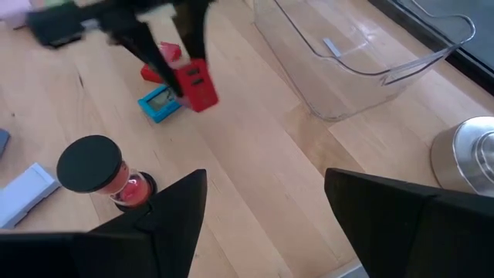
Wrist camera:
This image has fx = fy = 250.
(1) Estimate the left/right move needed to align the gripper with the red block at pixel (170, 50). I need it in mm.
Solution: 118 mm left
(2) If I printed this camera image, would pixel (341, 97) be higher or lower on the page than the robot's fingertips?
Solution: higher
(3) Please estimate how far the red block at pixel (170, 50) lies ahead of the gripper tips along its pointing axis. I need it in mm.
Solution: about 280 mm
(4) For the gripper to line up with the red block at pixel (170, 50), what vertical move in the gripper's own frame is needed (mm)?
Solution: 46 mm up
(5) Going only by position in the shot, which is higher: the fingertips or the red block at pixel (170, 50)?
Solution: the red block at pixel (170, 50)
